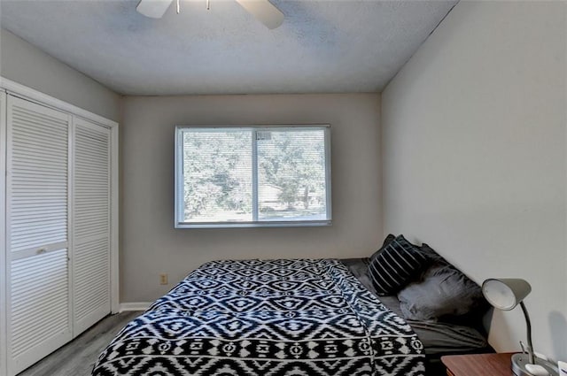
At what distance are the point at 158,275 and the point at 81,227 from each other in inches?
37.1

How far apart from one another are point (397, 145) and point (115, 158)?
298cm

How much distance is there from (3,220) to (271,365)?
2.03 metres

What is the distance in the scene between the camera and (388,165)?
2996mm

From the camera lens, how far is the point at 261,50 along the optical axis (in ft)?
7.34

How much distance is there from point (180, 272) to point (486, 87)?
3160 mm

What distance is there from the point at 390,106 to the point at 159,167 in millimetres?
2611

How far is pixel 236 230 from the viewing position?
317cm

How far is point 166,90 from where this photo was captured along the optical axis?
306cm

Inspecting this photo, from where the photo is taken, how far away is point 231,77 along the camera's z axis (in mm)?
2723

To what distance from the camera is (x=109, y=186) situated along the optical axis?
9.98ft

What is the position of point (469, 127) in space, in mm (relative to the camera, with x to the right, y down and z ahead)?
(1079, -349, 1628)

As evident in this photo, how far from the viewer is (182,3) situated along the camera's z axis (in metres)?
1.69

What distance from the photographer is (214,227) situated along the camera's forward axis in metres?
3.11

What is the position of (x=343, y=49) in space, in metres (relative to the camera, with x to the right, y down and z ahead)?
(0.47, -1.10, 2.23)

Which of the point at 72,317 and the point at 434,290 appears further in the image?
the point at 72,317

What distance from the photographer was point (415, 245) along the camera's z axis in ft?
7.24

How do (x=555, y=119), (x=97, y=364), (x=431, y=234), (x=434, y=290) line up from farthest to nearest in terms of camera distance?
(x=431, y=234) > (x=434, y=290) > (x=97, y=364) > (x=555, y=119)

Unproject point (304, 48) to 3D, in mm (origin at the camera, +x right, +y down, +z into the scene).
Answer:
(163, -1093, 2197)

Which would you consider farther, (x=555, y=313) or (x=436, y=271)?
(x=436, y=271)

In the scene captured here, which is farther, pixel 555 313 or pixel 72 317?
pixel 72 317

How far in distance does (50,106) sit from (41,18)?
2.46 ft

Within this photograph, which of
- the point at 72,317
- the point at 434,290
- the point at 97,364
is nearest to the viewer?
the point at 97,364
